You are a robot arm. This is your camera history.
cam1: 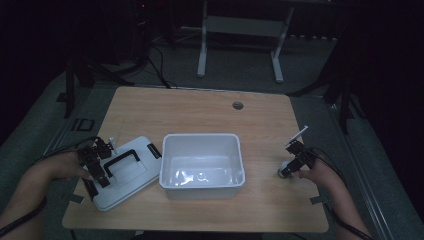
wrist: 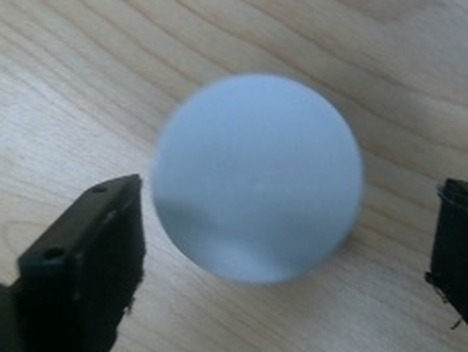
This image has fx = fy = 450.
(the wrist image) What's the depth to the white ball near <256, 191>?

8.5 cm

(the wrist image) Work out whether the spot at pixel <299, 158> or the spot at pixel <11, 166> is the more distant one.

the spot at pixel <11, 166>

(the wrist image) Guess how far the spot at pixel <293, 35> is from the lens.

13.1 cm

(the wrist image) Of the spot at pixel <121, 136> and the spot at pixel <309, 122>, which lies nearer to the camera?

the spot at pixel <309, 122>

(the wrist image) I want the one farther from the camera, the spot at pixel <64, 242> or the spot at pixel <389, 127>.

the spot at pixel <389, 127>

